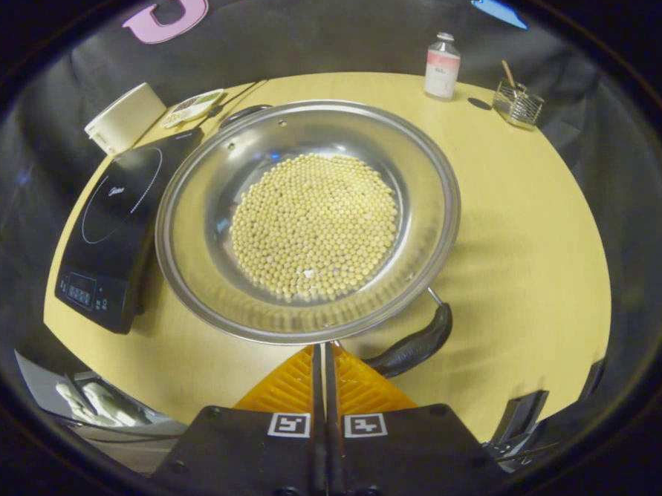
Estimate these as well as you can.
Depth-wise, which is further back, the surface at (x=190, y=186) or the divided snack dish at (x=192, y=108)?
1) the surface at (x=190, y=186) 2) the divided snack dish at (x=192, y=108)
2) the divided snack dish at (x=192, y=108)
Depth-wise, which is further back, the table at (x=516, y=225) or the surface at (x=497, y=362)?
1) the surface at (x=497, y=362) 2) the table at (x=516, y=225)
2) the table at (x=516, y=225)
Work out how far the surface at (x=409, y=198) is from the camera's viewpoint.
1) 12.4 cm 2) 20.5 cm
2) 20.5 cm
